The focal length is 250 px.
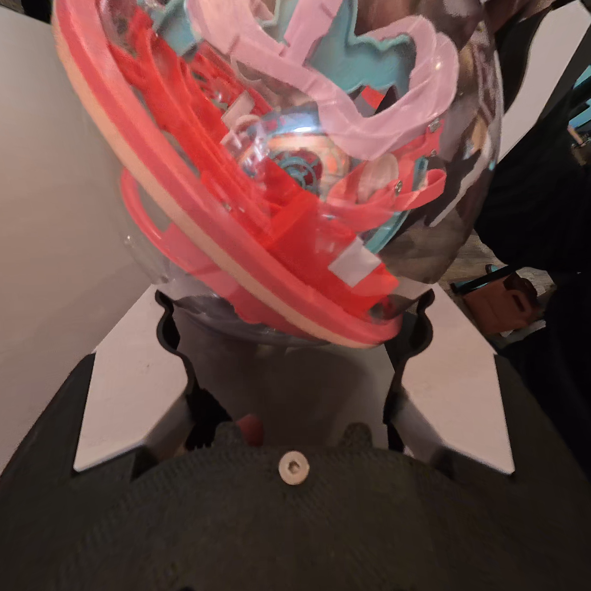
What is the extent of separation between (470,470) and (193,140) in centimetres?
9.2

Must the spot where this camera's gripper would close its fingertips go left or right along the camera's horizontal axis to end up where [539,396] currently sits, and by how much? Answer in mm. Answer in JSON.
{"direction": "right", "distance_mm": 241}

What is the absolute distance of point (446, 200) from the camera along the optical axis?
0.072 meters

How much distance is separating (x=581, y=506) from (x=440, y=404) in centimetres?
2.7

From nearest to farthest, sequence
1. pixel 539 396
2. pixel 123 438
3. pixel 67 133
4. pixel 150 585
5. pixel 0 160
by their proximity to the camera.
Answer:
pixel 150 585 < pixel 123 438 < pixel 0 160 < pixel 67 133 < pixel 539 396

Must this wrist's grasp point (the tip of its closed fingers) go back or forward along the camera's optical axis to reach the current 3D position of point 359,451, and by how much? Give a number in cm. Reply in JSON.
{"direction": "back", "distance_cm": 10.0}

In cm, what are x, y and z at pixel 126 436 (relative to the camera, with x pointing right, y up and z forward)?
(-4.0, -3.3, 5.8)

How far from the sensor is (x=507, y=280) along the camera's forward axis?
1.691 metres

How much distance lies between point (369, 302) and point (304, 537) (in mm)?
55

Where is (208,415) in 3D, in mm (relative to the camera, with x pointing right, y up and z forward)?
(-50, -70, 143)

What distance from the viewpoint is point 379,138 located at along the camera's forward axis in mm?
62

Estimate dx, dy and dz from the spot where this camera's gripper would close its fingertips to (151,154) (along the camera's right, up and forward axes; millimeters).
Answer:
(-30, 14, -101)

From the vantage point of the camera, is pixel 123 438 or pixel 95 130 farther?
pixel 95 130

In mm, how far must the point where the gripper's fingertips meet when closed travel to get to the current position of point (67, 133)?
186

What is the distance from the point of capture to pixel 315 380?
0.616ft

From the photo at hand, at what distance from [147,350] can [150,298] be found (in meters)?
0.033

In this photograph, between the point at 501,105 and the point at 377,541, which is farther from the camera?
the point at 501,105

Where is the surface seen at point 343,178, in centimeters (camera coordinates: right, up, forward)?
(1.2, 2.8, 6.0)

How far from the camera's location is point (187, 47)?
55mm

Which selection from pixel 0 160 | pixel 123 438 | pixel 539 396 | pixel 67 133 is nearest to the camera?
pixel 123 438

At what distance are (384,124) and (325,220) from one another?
28mm

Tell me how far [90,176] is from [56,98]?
0.069 m

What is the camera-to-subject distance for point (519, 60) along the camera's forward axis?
0.368 feet

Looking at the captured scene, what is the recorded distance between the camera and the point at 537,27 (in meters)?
0.106

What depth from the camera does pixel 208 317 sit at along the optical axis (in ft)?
0.299

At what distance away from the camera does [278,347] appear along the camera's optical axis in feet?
0.602

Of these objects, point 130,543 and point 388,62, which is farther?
point 388,62
